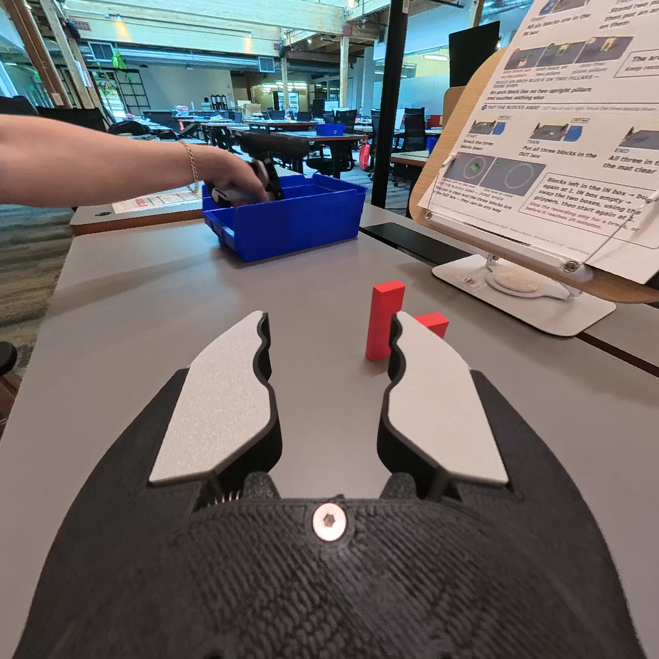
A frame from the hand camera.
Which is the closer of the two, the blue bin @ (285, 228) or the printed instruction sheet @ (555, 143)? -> the printed instruction sheet
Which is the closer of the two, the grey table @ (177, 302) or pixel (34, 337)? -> the grey table @ (177, 302)
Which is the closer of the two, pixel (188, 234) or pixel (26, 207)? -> pixel (188, 234)
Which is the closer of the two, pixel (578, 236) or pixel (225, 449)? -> pixel (225, 449)
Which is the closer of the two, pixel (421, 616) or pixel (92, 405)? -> pixel (421, 616)
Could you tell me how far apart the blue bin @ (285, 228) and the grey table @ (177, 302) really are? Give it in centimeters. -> approximately 23.2 cm
